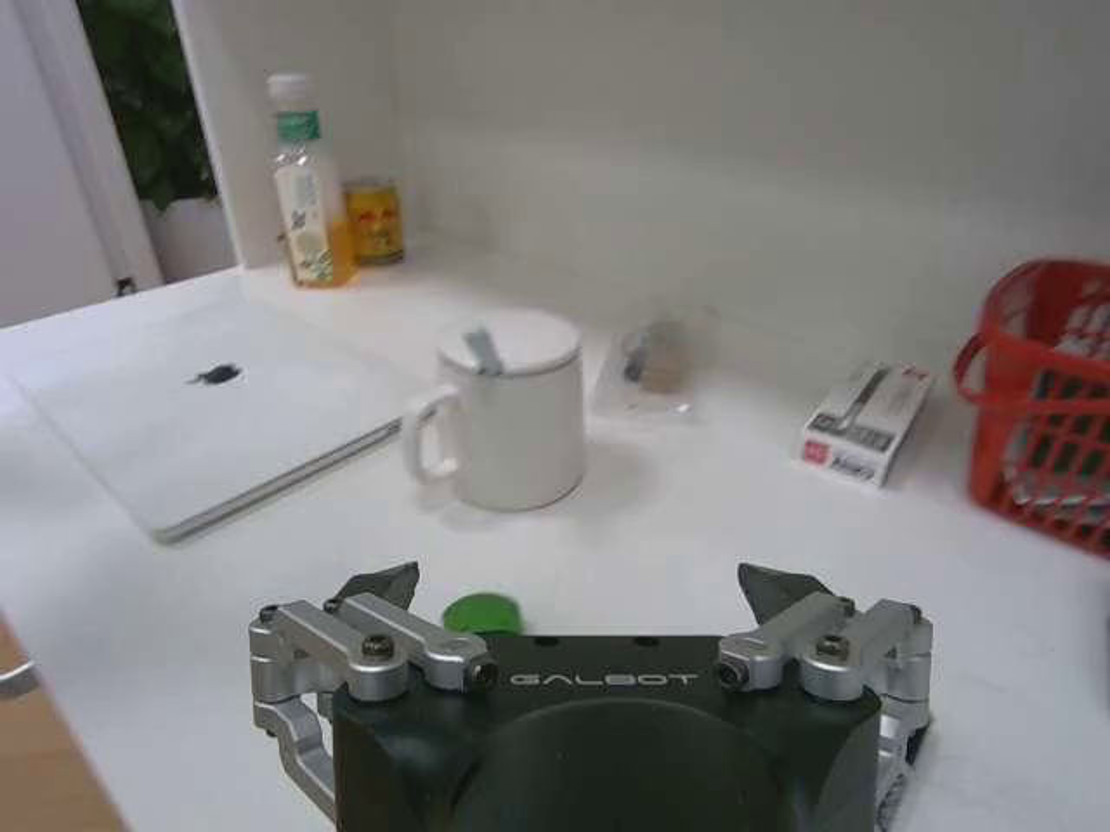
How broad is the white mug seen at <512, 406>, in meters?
0.104 m

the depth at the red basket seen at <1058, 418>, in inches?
14.0 in

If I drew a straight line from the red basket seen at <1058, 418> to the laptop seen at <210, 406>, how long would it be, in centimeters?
54.2 cm

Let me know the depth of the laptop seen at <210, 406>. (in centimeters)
50.2 cm

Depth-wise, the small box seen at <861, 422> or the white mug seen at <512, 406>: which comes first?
the white mug

